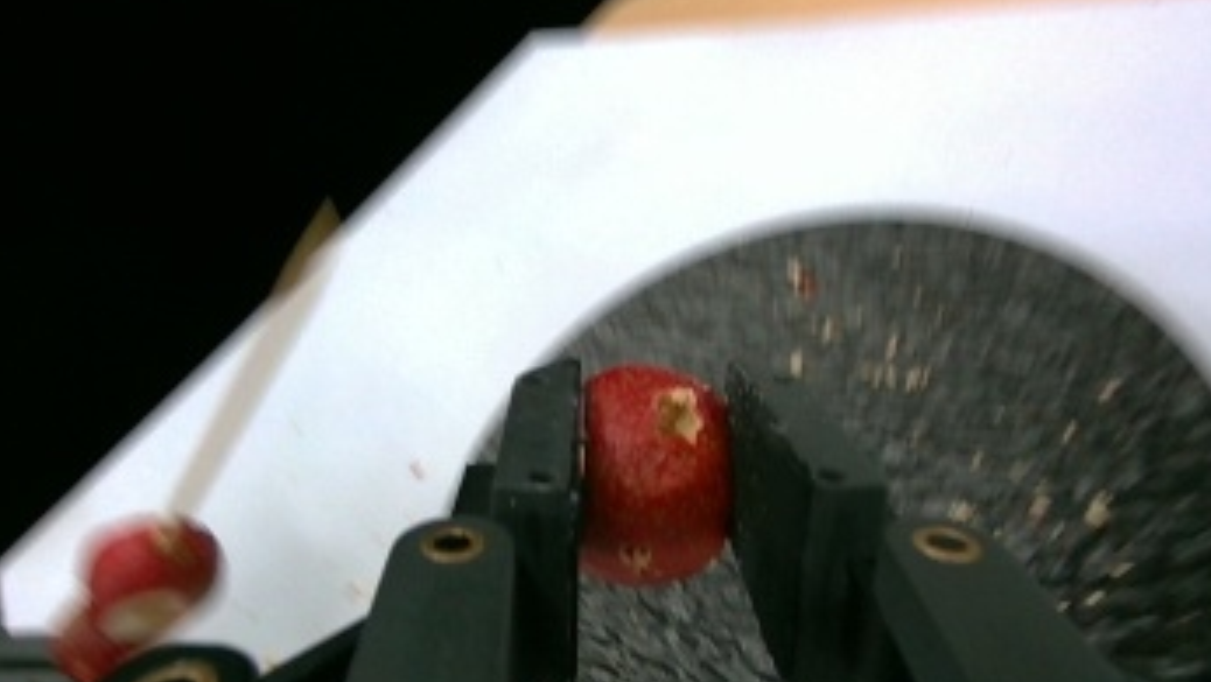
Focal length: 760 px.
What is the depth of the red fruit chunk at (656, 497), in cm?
10.3
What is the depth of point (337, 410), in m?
0.388
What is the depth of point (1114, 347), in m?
0.175
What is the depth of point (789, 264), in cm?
25.2
